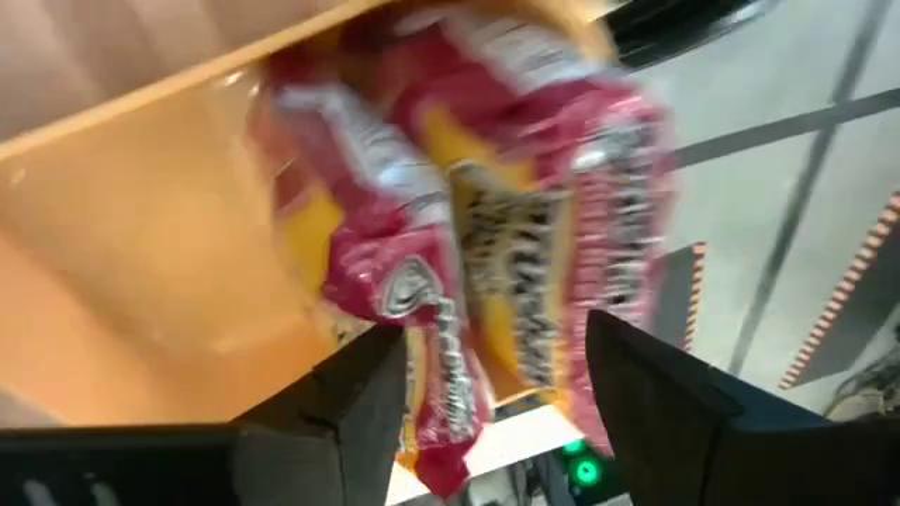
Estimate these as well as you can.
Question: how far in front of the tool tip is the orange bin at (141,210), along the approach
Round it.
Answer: Approx. 7 cm.

